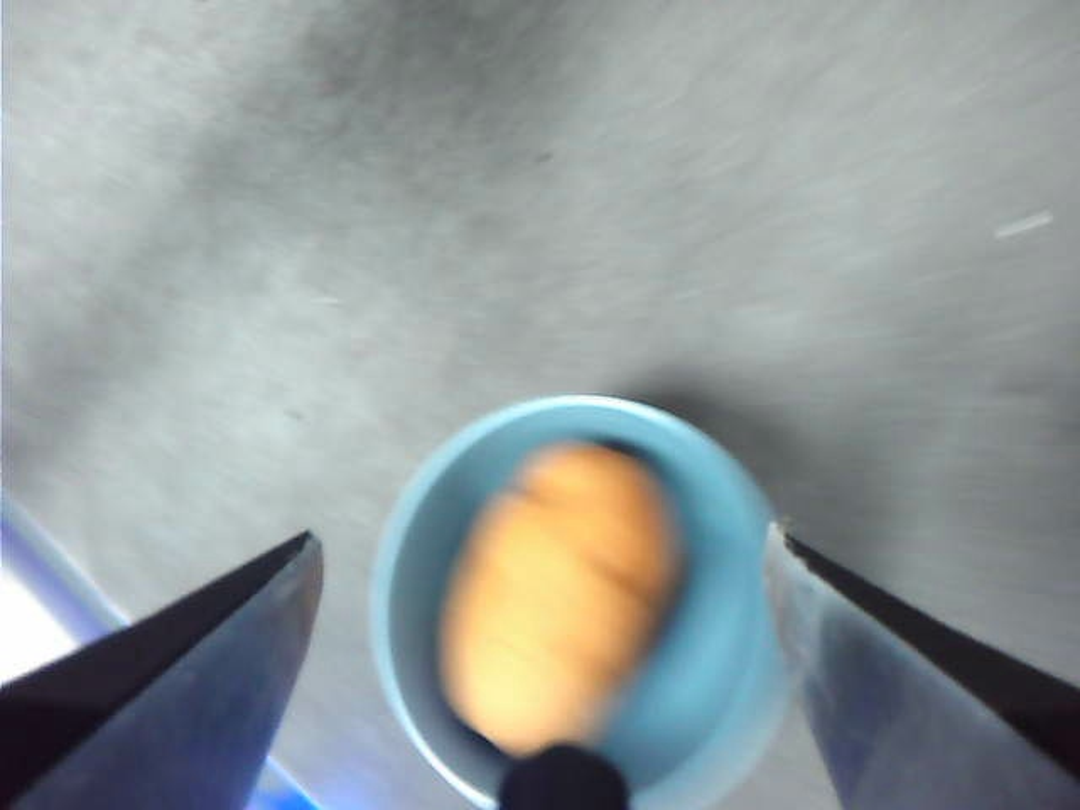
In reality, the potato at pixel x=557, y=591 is 7 cm wide.
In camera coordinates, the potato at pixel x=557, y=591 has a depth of 22 cm.
